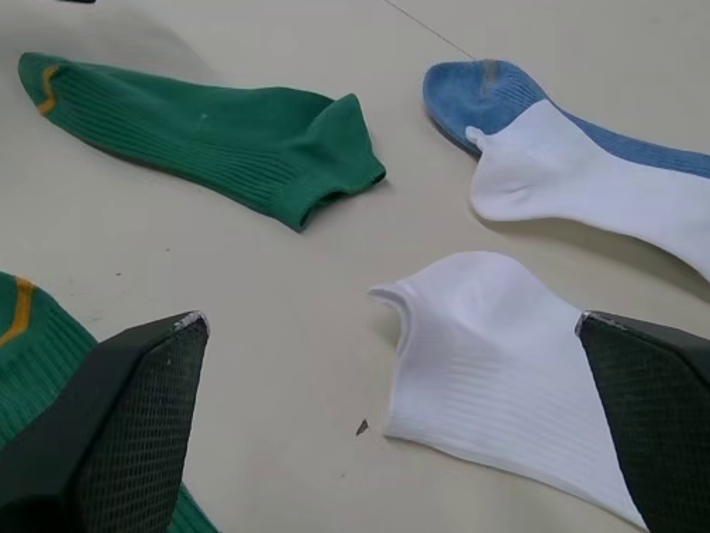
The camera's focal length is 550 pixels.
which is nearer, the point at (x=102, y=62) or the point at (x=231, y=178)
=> The point at (x=231, y=178).
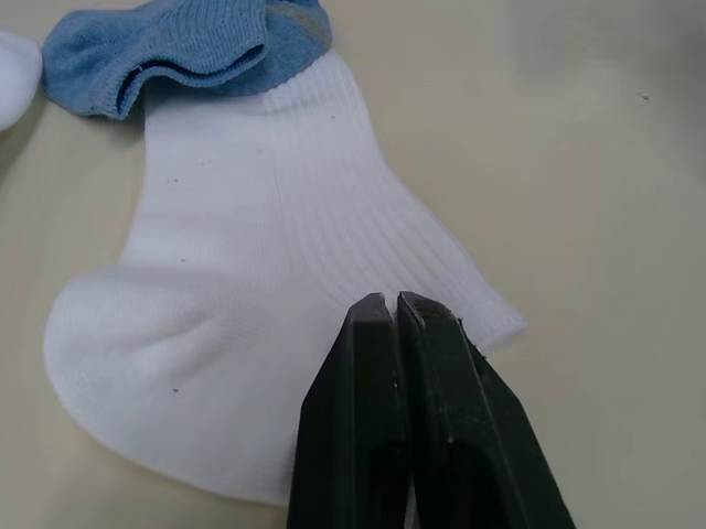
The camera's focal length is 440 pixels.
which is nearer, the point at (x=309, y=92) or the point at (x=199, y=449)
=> The point at (x=199, y=449).
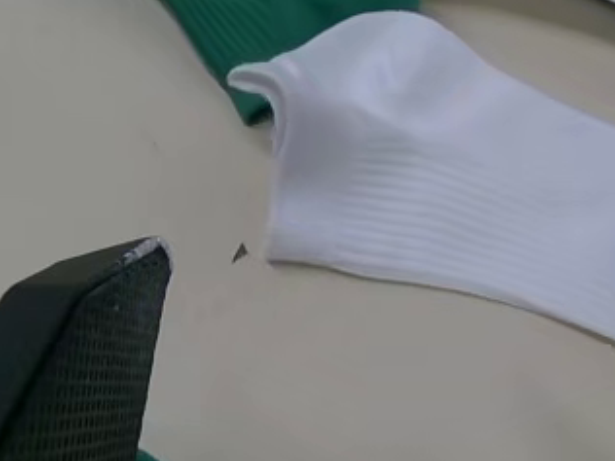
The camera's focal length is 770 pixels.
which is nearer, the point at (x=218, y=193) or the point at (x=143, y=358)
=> The point at (x=143, y=358).
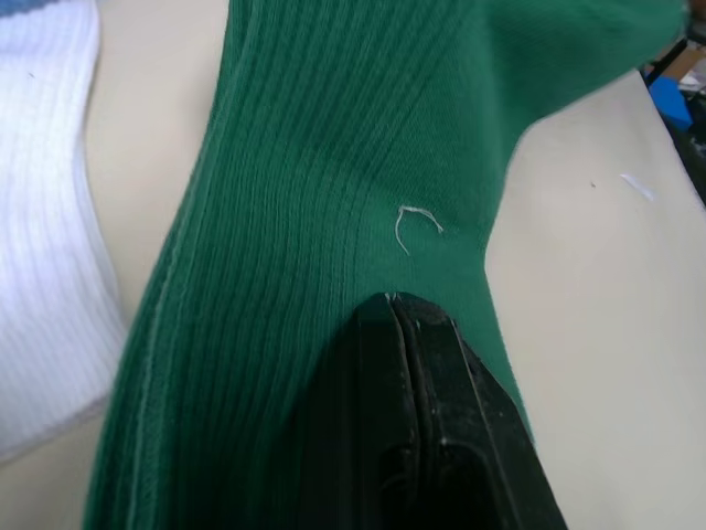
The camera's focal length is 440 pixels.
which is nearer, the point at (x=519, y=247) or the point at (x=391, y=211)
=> The point at (x=391, y=211).
